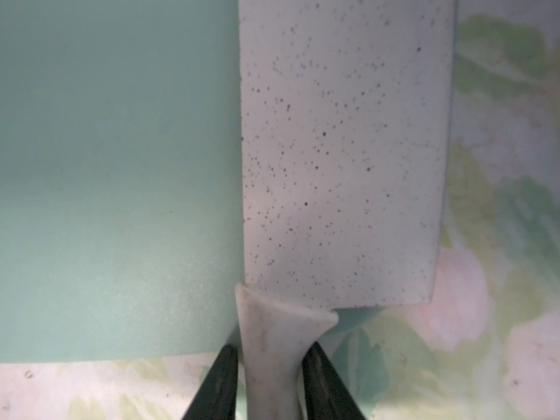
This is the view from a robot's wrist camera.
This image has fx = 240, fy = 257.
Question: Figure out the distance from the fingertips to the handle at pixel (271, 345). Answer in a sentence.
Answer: The distance separating the handle at pixel (271, 345) from the fingertips is 1.7 cm.

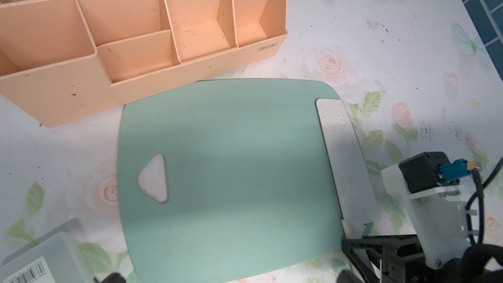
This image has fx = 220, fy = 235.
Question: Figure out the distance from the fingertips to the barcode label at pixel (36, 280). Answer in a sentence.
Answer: The distance separating the barcode label at pixel (36, 280) from the fingertips is 21.5 cm.

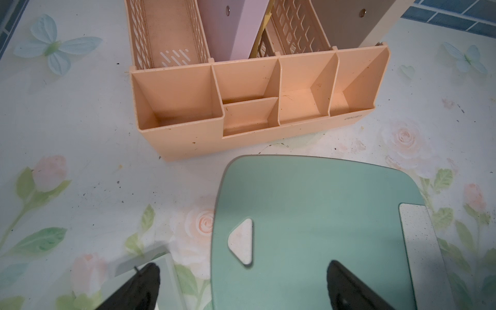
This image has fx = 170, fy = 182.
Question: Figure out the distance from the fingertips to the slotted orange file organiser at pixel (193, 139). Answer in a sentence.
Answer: The distance separating the slotted orange file organiser at pixel (193, 139) from the fingertips is 14.0 cm.

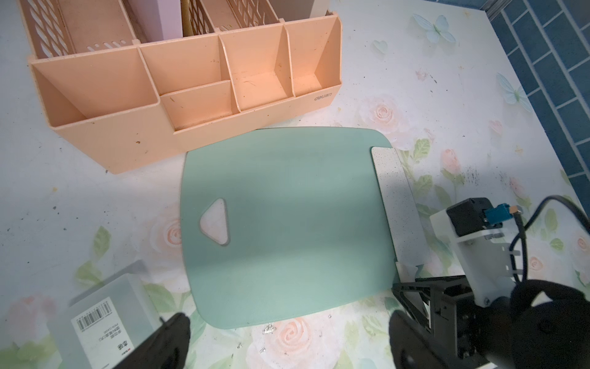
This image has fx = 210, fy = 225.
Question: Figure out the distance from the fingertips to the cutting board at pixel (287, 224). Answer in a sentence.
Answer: The distance separating the cutting board at pixel (287, 224) from the fingertips is 18.7 cm.

